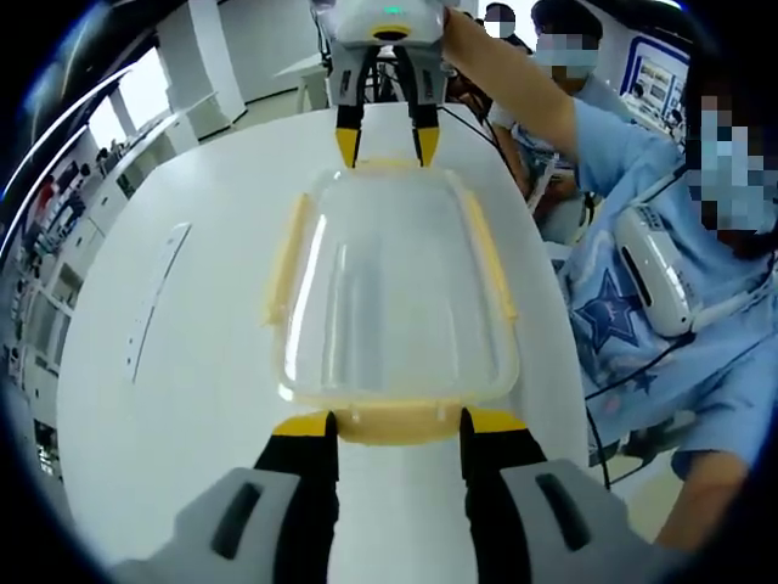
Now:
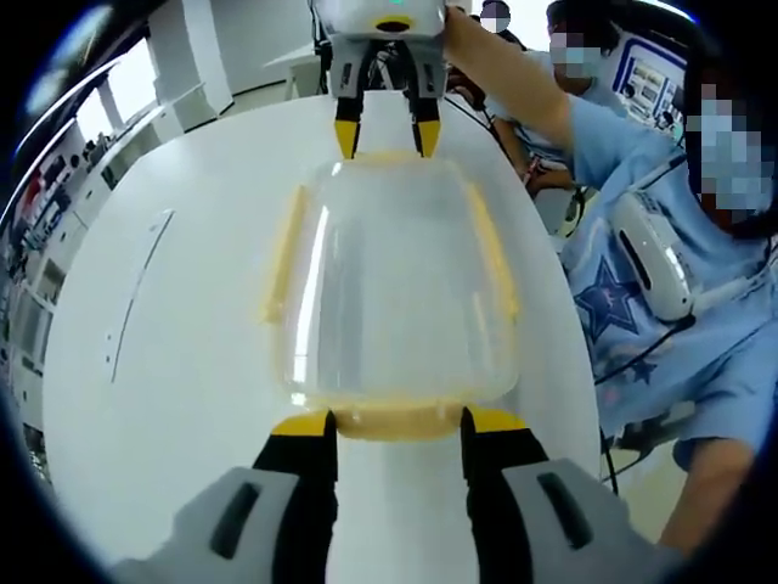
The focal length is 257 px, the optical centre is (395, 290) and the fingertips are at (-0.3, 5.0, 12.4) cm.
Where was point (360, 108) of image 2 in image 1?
[360, 115]
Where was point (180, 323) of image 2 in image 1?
[196, 329]
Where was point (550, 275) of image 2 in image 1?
[547, 288]
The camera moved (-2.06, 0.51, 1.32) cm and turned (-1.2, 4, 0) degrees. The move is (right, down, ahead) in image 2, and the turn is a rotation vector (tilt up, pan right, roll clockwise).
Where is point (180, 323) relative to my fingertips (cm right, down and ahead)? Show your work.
Match in image 1: (196, 329)
Lens distortion: too large to triangulate
Depth ≈ 20.1 cm
Right of the camera ≈ -22.9 cm
Down from the camera ≈ 3.4 cm
Offset = (right, down, depth) - fingertips = (-22.9, 3.4, 20.1) - (-0.3, 5.0, 12.4) = (-22.6, -1.6, 7.7) cm
Between the fingers? no
